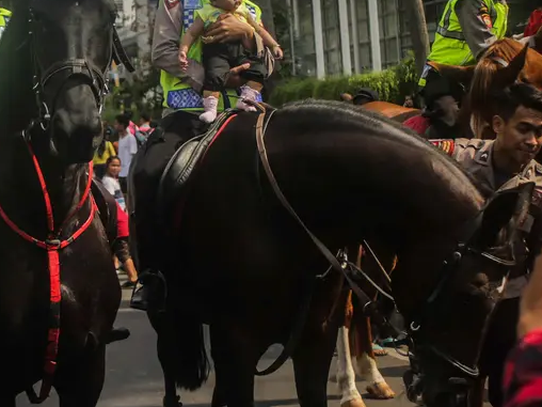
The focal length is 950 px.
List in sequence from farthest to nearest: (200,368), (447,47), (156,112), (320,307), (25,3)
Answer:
(156,112) > (447,47) > (200,368) > (320,307) > (25,3)

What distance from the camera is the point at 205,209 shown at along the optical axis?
4.46 metres

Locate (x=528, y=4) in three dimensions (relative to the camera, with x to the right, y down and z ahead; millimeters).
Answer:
(3620, -2825, 13877)

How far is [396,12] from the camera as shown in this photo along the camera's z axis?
45.6 meters

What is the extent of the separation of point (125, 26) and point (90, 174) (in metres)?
62.4

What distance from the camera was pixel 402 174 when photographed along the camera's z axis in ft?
12.7

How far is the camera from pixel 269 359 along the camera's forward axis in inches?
347

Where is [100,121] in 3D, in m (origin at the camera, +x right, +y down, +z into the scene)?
(-0.63, -0.30, 3.45)

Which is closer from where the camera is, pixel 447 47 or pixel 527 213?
pixel 527 213

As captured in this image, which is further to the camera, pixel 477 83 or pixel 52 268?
pixel 477 83

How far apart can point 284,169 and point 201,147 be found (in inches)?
22.6

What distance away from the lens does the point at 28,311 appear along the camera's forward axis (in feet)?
12.1

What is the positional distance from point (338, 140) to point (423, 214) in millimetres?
522

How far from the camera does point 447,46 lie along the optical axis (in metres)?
6.61

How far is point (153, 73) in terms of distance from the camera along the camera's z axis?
113 feet

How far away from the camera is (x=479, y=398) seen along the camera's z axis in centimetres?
555

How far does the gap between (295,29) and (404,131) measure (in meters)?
40.2

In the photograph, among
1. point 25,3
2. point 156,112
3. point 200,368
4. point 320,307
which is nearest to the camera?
point 25,3

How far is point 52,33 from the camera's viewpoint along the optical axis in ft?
11.7

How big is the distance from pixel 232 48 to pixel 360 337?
272 cm

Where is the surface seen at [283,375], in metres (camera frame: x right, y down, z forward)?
(0.09, 1.43, 8.07)

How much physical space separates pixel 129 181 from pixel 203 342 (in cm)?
99

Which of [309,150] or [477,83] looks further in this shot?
[477,83]
